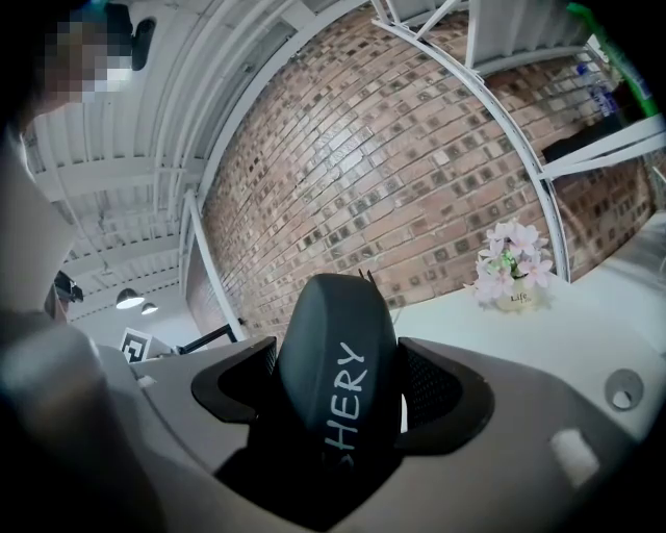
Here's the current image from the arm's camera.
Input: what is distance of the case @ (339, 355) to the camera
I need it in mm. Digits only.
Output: 62
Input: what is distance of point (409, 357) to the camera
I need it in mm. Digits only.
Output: 68
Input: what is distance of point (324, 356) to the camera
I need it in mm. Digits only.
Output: 61
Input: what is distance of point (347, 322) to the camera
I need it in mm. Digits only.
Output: 71
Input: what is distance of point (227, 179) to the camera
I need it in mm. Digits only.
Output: 1100
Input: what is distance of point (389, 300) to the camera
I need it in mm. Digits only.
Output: 626
